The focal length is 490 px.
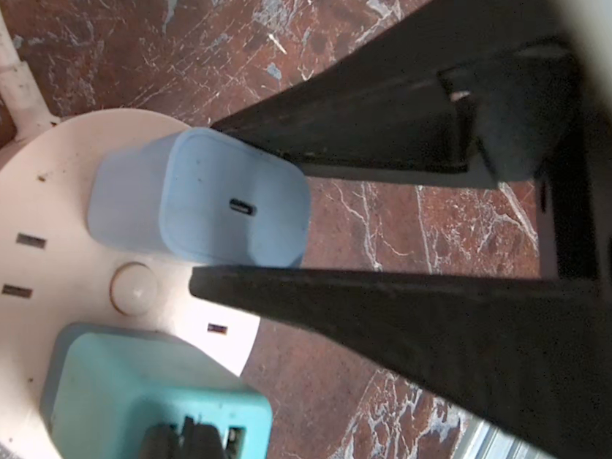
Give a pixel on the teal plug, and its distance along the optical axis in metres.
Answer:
(129, 389), 0.094 metres

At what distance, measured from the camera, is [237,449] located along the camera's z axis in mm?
112

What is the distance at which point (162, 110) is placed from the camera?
17.1cm

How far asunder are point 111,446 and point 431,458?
0.824 feet

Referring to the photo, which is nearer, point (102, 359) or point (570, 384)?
point (570, 384)

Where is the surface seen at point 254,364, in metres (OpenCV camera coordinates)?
(-0.024, 0.052, 0.213)

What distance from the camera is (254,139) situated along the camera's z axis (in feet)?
0.37

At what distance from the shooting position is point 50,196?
119 mm

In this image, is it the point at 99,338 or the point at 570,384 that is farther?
the point at 99,338

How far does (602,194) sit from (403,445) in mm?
228

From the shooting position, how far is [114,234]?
0.389 feet

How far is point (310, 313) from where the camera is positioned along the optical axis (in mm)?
94

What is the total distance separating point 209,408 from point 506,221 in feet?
0.94

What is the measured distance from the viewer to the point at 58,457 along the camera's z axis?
0.13 m

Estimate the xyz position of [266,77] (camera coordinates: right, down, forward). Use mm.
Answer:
(-18, -60, 205)

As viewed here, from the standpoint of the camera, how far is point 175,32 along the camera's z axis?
0.17 meters

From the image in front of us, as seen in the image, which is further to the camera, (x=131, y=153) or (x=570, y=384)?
(x=131, y=153)
